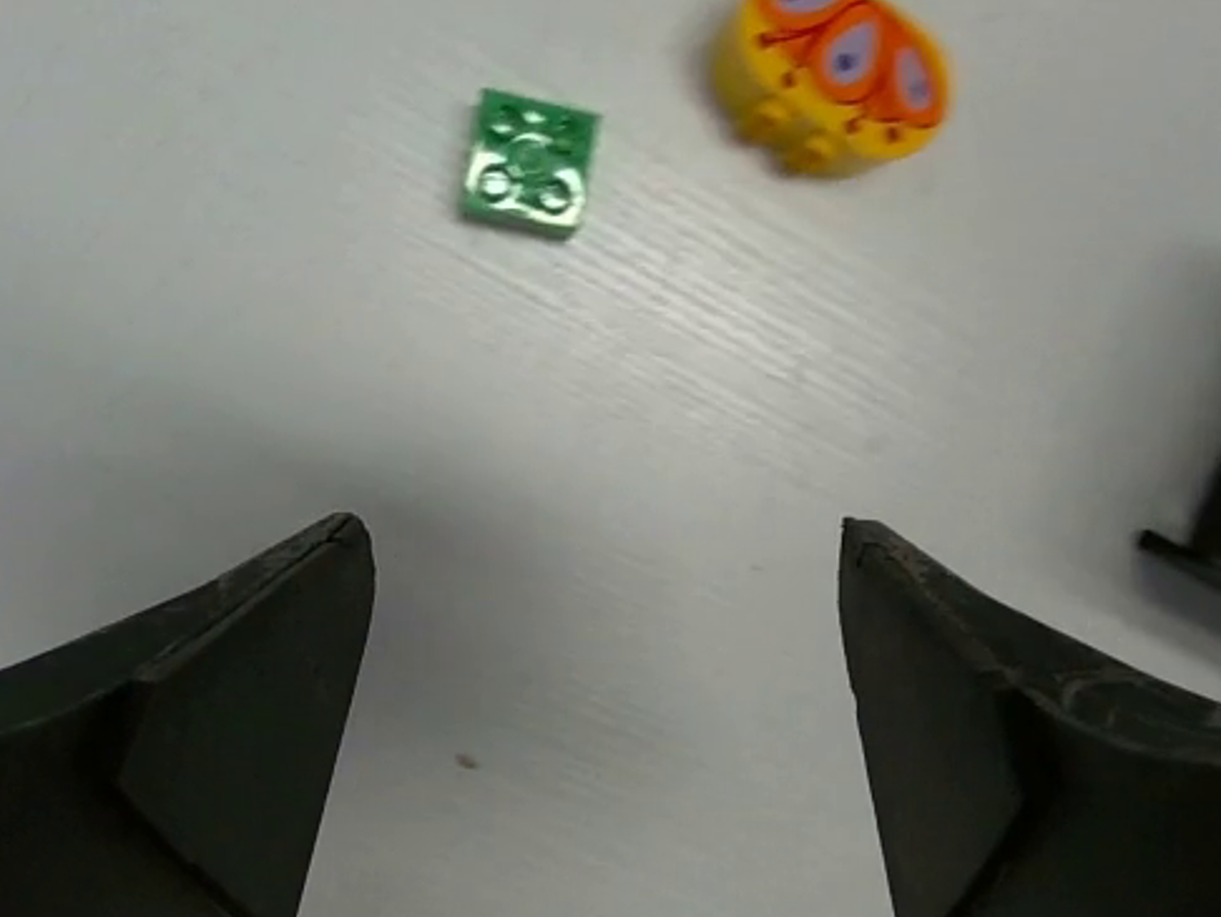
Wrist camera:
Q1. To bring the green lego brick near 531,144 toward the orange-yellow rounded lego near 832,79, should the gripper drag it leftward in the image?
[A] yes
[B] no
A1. B

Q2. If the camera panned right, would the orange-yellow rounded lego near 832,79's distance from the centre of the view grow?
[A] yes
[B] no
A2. B

